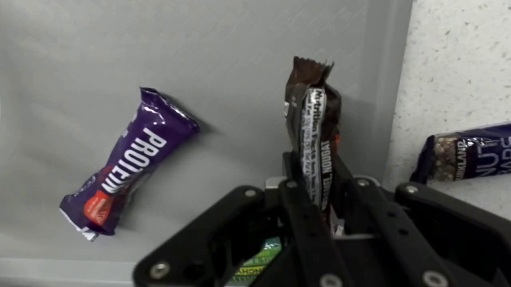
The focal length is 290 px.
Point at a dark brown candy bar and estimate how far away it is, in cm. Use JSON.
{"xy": [313, 99], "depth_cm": 12.8}
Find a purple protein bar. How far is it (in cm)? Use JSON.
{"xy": [162, 126], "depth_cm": 19.4}
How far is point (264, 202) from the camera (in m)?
0.121
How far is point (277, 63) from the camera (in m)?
0.192
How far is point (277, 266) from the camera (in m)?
0.082
